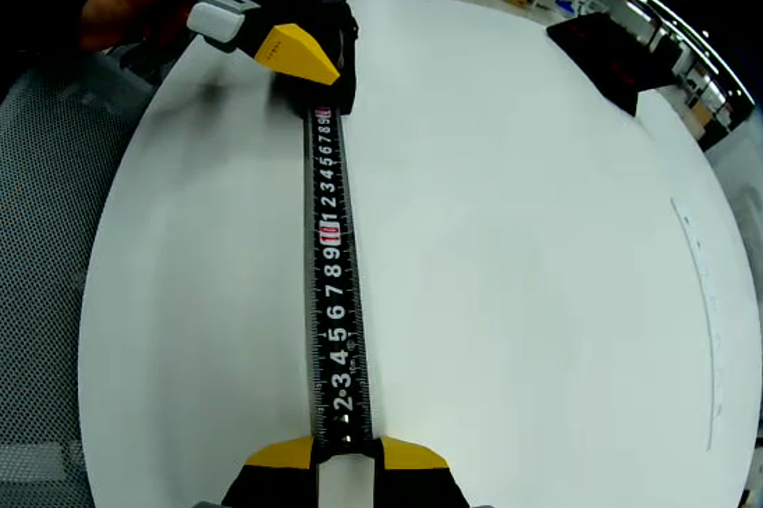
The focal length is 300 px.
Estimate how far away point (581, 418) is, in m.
0.121
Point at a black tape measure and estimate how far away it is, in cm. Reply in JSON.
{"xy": [341, 407], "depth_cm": 11.1}
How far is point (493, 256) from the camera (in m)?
0.148
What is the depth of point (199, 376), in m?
0.135
